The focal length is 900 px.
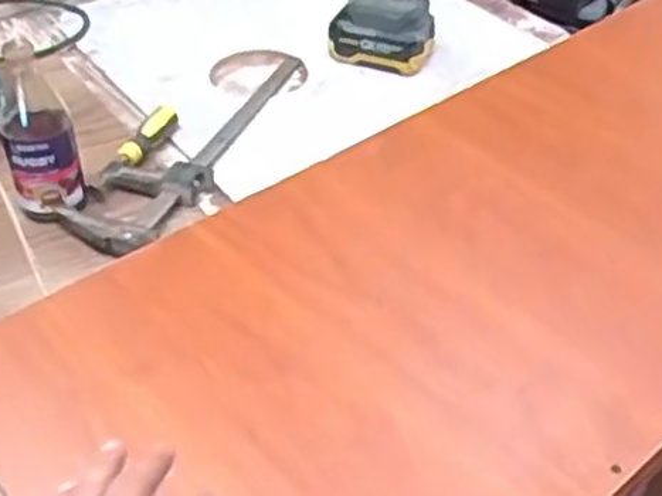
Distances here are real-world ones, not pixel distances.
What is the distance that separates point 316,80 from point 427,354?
0.462m

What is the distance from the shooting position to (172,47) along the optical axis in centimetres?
111.6

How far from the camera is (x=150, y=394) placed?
656mm

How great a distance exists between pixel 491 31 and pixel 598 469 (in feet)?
2.210

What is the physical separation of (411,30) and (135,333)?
20.90 inches

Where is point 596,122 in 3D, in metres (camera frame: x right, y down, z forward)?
(0.277, -0.131, 0.934)

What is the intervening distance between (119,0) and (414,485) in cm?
83.8

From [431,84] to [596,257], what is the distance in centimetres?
34.6

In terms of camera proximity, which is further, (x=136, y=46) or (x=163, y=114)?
(x=136, y=46)

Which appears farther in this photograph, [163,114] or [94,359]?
[163,114]

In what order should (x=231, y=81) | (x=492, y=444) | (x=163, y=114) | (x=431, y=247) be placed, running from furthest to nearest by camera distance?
(x=231, y=81)
(x=163, y=114)
(x=431, y=247)
(x=492, y=444)

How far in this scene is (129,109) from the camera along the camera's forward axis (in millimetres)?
1011

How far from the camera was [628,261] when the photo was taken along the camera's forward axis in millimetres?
786

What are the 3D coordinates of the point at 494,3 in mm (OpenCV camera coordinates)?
(222, -333, 1220)

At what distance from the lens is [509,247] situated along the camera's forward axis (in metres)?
0.789

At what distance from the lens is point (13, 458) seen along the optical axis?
24.14 inches

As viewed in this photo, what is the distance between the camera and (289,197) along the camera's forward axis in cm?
84.8

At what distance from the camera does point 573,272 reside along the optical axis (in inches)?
30.28

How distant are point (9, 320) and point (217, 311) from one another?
162mm

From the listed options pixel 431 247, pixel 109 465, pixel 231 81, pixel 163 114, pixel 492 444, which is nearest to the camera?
pixel 109 465

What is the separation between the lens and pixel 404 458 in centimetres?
62.5

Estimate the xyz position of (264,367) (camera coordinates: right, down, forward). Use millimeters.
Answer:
(-50, 91, 683)

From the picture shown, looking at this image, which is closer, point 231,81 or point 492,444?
point 492,444
